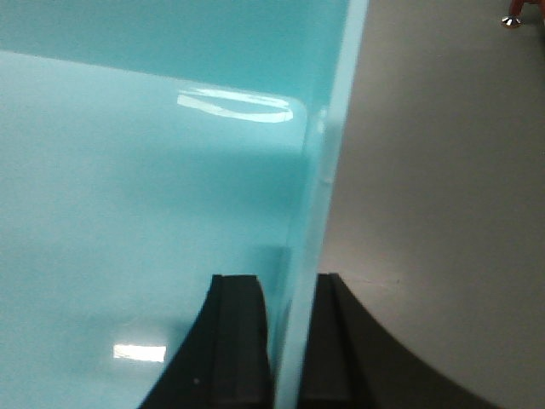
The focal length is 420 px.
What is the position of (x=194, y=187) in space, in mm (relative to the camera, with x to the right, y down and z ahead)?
(-37, -2, 202)

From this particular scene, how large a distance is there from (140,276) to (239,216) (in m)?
0.053

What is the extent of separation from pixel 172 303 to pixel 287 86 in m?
0.117

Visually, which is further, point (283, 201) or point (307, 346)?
point (283, 201)

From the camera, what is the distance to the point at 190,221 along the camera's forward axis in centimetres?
20.0

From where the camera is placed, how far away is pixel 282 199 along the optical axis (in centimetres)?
20.7

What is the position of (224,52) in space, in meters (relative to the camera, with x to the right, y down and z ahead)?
(-0.022, -0.063, 0.192)

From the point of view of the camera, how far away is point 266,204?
205 mm

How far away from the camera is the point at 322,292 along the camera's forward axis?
98 millimetres

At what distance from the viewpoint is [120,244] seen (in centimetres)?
19.7

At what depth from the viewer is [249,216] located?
0.666 feet

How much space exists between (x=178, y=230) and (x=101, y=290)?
0.142ft

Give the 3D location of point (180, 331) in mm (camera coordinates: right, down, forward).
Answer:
(-42, 65, 195)

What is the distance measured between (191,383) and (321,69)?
11.7cm

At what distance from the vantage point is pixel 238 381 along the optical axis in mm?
74

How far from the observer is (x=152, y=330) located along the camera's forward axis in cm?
19.5

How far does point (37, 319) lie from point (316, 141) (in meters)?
0.146

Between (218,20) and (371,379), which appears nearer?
(371,379)

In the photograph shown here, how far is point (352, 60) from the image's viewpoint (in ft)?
0.332

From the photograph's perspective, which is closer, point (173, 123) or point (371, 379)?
point (371, 379)

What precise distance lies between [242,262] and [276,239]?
19mm
